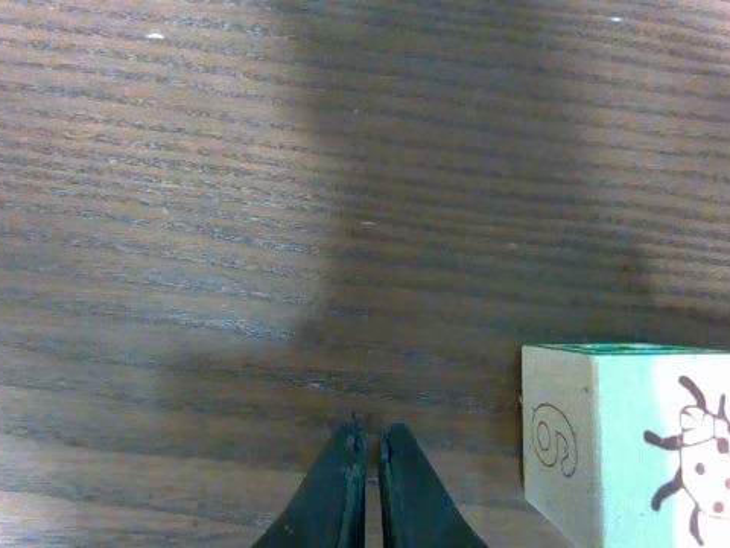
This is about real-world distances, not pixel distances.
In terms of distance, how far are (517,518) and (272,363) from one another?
0.059 meters

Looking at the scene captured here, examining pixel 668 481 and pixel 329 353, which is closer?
pixel 668 481

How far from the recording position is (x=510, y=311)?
0.103 metres

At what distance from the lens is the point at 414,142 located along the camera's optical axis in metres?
0.104

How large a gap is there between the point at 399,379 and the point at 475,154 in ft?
0.164

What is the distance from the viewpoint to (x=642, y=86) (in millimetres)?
110

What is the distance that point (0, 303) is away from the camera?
95 mm

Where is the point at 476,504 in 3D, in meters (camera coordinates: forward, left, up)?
(0.099, -0.023, -0.047)

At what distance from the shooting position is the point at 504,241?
0.104 metres

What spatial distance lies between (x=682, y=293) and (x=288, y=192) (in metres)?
0.088

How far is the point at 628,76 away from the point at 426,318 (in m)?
0.072

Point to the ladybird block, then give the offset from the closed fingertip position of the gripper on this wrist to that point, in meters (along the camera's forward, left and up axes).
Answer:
[644, 442], offset (-0.022, -0.042, 0.008)

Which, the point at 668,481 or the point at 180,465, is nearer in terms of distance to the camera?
the point at 668,481

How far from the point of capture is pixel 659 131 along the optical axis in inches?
4.30

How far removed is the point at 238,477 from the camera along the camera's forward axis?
0.314 ft

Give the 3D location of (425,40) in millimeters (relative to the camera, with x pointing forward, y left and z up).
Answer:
(106, -13, 51)

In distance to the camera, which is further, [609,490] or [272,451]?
[272,451]

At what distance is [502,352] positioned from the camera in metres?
0.102
